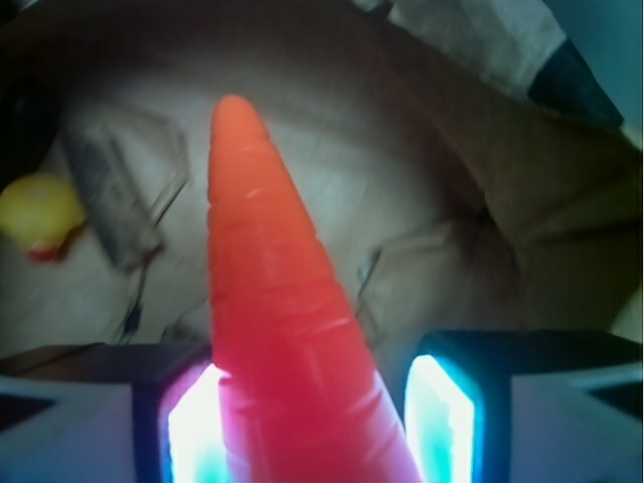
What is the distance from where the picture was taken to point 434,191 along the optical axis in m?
0.169

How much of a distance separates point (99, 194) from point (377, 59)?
0.120 meters

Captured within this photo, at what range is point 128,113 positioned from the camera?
0.453 ft

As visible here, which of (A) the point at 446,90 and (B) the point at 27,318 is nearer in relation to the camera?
(A) the point at 446,90

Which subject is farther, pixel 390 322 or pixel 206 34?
pixel 390 322

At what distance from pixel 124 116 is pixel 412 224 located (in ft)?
0.470

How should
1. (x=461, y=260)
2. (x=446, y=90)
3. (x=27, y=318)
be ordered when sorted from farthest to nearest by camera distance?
(x=461, y=260), (x=27, y=318), (x=446, y=90)

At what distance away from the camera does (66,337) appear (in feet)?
0.468

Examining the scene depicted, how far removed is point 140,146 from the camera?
142 mm

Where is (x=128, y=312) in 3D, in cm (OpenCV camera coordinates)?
(-8.0, 3.0, 14.7)

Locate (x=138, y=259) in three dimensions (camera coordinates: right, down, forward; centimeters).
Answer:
(-6.7, 0.5, 13.2)

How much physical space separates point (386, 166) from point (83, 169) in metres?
0.134

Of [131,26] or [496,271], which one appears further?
[496,271]

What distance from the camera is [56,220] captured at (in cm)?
12.1

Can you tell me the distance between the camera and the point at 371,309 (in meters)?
0.169

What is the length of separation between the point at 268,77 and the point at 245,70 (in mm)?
10

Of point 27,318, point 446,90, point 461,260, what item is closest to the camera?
point 446,90

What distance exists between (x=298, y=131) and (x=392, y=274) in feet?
0.277

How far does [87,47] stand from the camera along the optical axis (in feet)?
0.415

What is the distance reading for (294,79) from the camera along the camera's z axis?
0.141 metres

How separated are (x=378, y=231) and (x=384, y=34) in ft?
0.285

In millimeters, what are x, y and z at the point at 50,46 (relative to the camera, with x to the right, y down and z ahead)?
(-103, -81, 121)

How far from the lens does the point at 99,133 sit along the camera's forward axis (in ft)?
0.409
